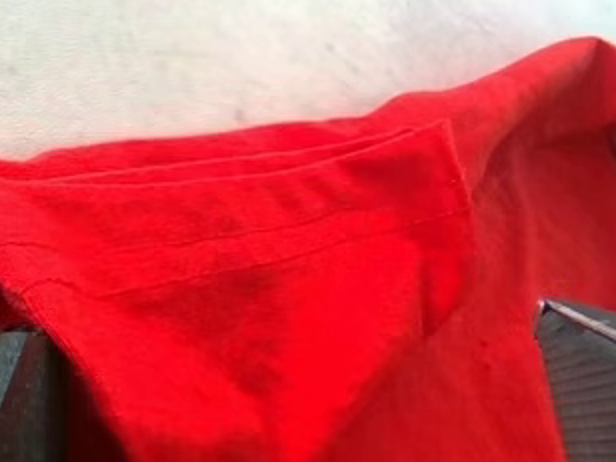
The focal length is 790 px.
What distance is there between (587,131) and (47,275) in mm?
263

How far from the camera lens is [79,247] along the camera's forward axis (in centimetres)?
9.6

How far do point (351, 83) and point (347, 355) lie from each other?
112mm

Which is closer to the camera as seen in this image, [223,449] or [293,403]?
[223,449]

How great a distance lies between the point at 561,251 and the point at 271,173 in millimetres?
152

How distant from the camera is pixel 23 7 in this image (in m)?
0.14

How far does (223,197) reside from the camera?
12.5 centimetres

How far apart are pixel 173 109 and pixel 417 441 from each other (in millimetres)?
84

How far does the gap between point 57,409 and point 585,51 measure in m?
0.25

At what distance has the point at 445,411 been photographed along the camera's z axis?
0.17m

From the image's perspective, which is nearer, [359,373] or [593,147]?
[359,373]

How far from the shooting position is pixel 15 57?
0.14m

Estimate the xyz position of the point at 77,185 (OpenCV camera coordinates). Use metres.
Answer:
(-0.031, -0.006, 0.105)

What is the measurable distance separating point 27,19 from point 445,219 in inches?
3.49

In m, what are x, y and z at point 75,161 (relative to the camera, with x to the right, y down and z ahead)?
(-0.038, -0.011, 0.127)

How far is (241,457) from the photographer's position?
0.312 feet

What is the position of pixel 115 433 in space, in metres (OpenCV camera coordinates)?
(-0.020, 0.021, 0.081)

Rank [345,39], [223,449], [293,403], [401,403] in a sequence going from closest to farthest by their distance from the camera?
[223,449]
[293,403]
[401,403]
[345,39]

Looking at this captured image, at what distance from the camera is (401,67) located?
0.830 ft

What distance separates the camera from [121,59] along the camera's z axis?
0.16 metres

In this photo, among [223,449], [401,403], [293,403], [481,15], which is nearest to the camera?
[223,449]

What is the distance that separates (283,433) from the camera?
0.369 feet

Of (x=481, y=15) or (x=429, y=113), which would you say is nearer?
(x=429, y=113)
